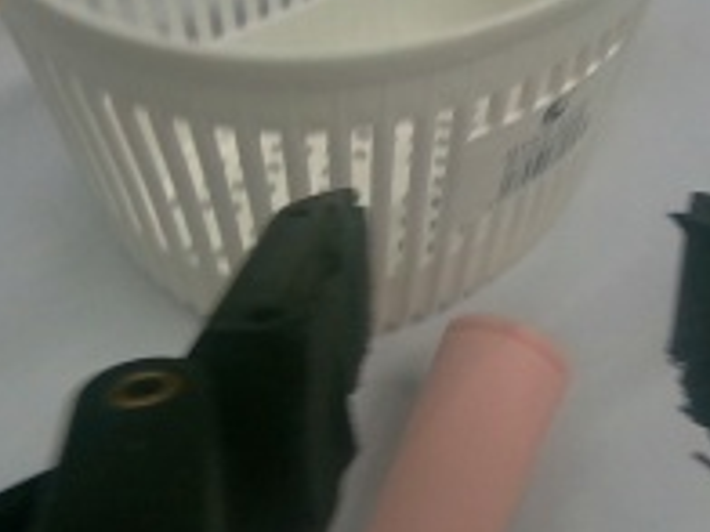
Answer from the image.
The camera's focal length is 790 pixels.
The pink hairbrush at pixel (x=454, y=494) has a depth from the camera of 15.4 cm.
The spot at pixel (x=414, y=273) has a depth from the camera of 18.8 cm.
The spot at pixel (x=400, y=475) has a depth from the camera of 16.0 cm.
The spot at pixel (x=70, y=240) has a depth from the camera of 23.4 cm.
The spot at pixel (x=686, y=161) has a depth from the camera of 24.8 cm.
